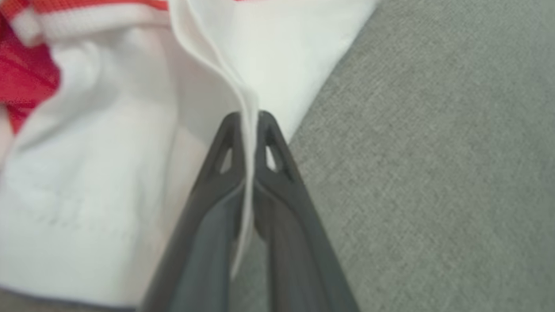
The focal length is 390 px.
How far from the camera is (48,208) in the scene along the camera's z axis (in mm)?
73

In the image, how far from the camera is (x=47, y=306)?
0.251 ft

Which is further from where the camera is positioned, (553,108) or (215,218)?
(553,108)

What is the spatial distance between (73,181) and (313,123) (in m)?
0.077

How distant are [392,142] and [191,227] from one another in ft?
0.314

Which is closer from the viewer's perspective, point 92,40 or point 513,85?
point 92,40

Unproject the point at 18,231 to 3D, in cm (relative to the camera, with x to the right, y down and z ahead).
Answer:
(-5.1, 1.5, 7.3)

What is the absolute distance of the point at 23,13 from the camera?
6.7 centimetres

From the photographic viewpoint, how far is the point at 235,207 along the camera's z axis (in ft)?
0.256

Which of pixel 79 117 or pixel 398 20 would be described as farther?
pixel 398 20

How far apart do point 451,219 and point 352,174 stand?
1.72 inches

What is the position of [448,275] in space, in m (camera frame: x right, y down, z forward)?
(0.055, 0.038, 0.137)

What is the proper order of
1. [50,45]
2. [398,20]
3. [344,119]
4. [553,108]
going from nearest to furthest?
1. [50,45]
2. [344,119]
3. [398,20]
4. [553,108]

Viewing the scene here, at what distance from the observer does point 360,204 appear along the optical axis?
0.126 metres

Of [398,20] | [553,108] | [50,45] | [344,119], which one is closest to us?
[50,45]

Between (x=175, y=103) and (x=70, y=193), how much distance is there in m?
0.032

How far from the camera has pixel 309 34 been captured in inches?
5.26

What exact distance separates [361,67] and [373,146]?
1.35 inches

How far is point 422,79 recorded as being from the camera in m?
0.170

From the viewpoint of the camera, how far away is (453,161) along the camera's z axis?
0.523 ft

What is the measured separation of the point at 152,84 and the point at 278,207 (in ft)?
0.135

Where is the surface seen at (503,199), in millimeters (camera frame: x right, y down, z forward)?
(91, 17, 169)

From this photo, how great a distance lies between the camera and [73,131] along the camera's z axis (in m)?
0.077
